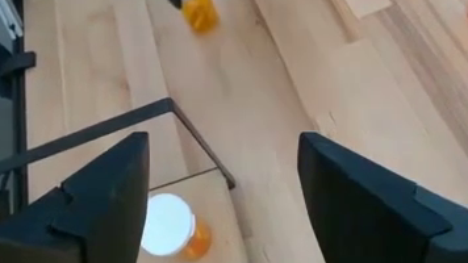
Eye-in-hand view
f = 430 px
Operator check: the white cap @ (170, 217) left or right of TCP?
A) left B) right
A) left
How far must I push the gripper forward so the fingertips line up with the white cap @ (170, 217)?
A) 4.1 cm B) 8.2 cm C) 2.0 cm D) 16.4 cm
D) 16.4 cm
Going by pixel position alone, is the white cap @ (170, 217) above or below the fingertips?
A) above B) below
B) below
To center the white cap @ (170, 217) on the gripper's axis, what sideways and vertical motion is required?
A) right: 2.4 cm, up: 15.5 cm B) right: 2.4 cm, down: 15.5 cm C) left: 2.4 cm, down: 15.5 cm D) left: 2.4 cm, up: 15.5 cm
C) left: 2.4 cm, down: 15.5 cm
